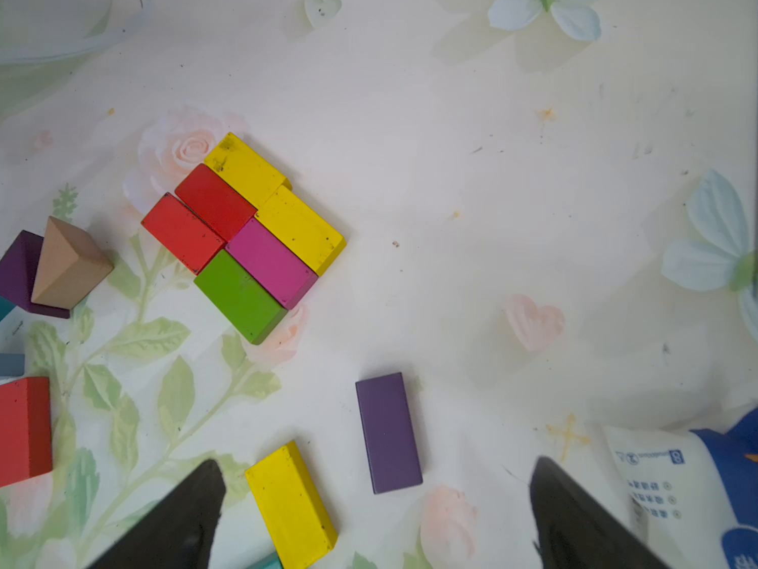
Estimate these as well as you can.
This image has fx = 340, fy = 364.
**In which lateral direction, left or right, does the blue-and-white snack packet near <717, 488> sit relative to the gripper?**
For alignment with the blue-and-white snack packet near <717, 488>, the direction of travel is right.

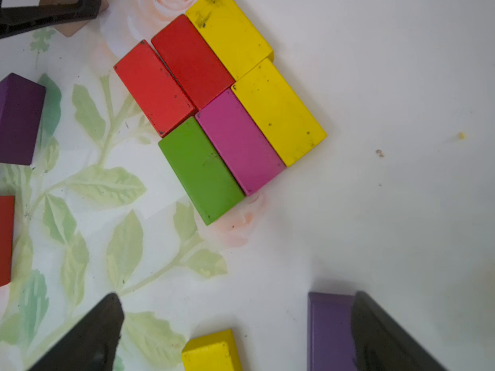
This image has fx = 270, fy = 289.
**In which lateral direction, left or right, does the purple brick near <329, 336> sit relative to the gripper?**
For alignment with the purple brick near <329, 336>, the direction of travel is right.

